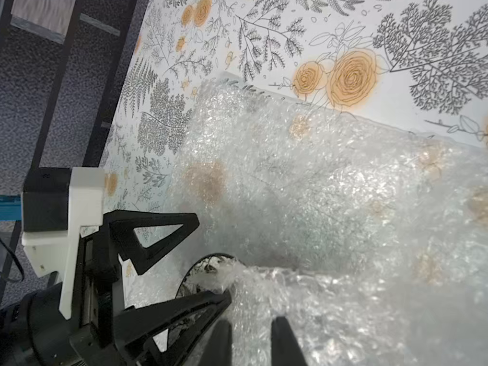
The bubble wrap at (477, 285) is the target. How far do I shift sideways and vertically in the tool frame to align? right by 11.2 centimeters, then down by 3.7 centimeters
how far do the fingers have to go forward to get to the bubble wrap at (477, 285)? about 5.3 centimeters
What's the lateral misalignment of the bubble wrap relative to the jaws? right by 11.2 centimeters
